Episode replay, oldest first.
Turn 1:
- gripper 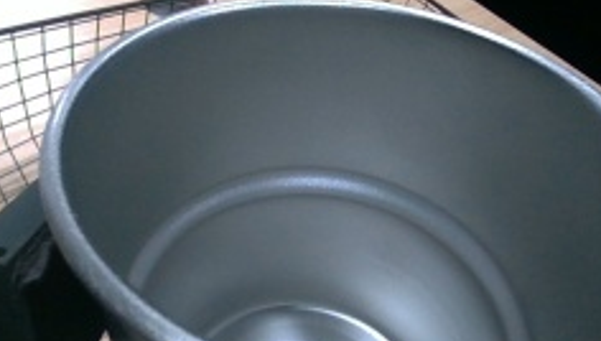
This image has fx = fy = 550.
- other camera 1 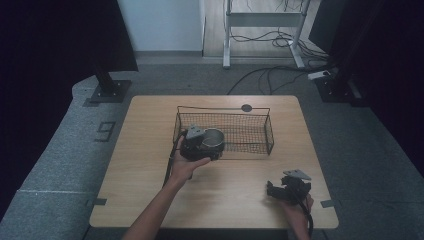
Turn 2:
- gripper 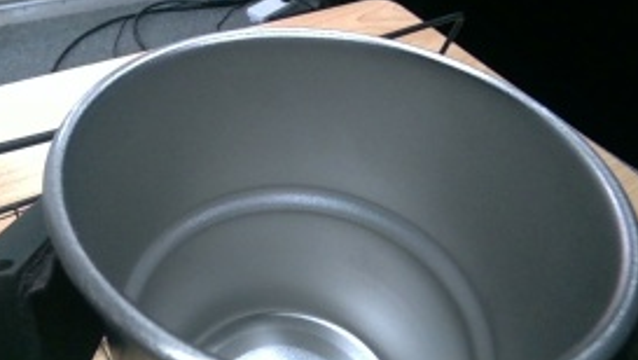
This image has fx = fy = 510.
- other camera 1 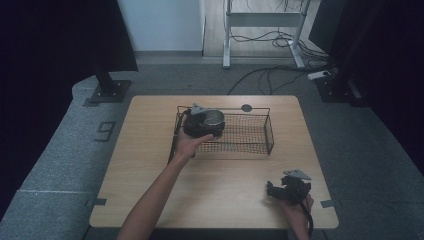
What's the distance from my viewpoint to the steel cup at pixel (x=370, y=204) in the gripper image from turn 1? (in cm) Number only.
12
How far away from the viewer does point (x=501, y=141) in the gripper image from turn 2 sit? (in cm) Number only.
10
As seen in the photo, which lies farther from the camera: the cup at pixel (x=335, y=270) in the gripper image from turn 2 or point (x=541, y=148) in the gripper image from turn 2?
cup at pixel (x=335, y=270) in the gripper image from turn 2
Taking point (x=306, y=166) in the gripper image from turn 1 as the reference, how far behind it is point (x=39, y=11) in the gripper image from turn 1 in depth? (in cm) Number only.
26
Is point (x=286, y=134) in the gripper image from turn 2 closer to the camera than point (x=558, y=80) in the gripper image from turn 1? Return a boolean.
False
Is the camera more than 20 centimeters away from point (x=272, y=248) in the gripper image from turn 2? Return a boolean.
False
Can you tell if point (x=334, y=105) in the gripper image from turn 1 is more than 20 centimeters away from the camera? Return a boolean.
False
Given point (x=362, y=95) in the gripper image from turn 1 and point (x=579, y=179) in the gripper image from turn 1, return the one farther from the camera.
point (x=362, y=95) in the gripper image from turn 1
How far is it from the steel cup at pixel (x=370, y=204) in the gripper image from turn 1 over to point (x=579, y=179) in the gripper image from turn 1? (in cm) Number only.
4
